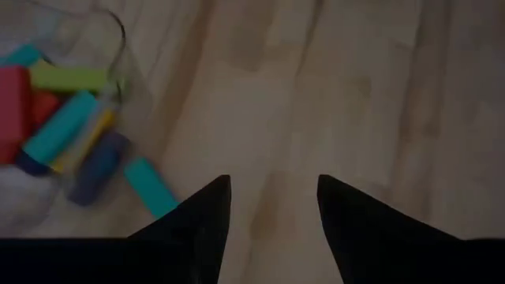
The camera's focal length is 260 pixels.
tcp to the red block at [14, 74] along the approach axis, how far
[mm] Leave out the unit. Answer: 152
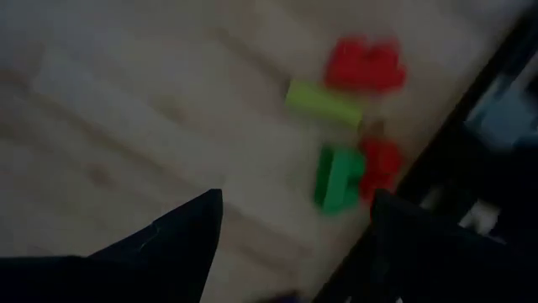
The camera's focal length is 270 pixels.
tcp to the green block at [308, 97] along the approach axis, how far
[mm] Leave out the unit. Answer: 153
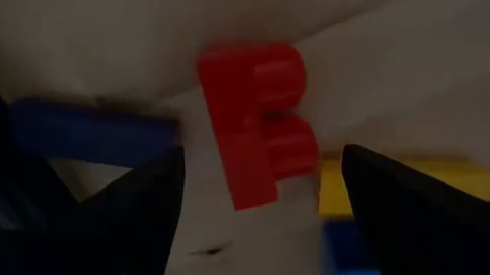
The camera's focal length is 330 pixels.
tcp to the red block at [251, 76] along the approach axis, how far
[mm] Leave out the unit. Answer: 25
